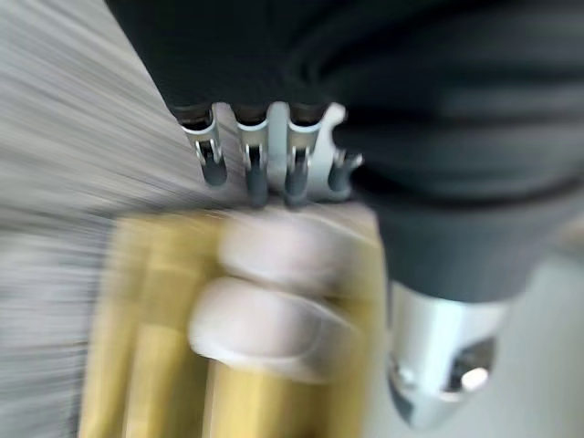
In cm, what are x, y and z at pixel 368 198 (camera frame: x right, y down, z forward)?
(1.7, -1.0, 7.1)

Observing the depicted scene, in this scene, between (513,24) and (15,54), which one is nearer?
(513,24)

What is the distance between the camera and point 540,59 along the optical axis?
68 mm

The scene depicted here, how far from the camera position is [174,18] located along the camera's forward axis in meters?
0.061

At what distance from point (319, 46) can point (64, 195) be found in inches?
25.34

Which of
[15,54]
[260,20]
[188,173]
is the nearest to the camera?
[260,20]

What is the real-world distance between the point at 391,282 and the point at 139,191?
664 mm

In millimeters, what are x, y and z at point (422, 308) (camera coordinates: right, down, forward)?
(32, 19, 75)

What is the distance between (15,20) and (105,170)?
0.902 feet

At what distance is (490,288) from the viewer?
0.065 metres

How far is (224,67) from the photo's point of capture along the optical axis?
0.241 feet

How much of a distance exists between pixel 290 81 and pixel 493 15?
0.048 meters

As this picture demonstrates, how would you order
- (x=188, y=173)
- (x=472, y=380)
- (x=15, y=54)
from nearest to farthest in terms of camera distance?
(x=472, y=380) → (x=15, y=54) → (x=188, y=173)

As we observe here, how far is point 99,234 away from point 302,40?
2.129 ft

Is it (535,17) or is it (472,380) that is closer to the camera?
(535,17)

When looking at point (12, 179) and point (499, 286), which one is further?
point (12, 179)

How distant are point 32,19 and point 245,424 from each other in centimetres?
73.5

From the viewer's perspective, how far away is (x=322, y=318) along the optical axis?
1.143 ft

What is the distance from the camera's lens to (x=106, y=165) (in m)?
0.574

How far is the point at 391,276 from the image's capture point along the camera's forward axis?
0.082 meters

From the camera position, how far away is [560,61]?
6.8 centimetres

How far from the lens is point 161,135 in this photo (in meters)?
0.646

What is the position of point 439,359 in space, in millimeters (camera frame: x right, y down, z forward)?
(39, 34, 81)
